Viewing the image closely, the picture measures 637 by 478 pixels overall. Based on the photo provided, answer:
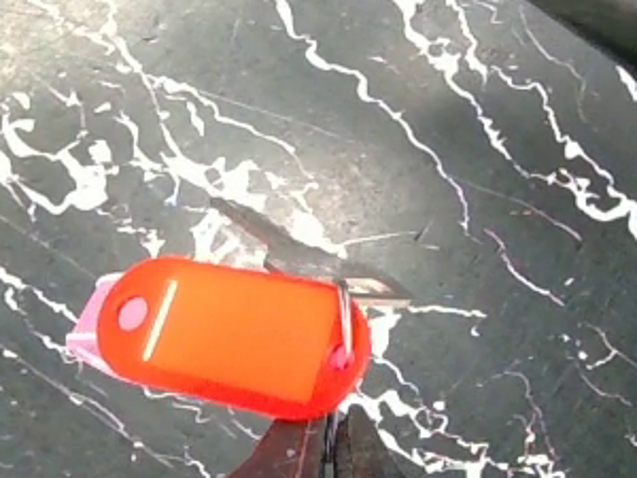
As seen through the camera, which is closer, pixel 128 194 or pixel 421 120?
pixel 128 194

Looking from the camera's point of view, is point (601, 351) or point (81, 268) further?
point (601, 351)

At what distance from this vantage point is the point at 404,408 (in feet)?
1.151

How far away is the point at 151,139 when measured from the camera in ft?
0.991

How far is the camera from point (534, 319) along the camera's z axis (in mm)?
364

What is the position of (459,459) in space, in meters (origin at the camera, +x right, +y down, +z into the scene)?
(0.063, 0.098, 0.364)

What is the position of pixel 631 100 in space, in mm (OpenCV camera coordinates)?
(136, -59, 361)

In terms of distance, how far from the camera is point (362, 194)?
12.99 inches

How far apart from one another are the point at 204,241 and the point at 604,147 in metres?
0.177

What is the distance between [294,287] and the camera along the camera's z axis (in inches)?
5.05

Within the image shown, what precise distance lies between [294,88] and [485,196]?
0.093 m

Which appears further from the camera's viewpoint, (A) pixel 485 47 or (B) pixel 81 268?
(A) pixel 485 47

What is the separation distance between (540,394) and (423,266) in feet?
0.286

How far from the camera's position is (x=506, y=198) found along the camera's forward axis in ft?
1.148

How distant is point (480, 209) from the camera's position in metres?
0.347

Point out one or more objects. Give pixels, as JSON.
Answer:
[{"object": "keyring", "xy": [230, 336]}]

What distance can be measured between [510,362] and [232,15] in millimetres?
187

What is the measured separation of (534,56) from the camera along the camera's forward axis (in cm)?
34.3
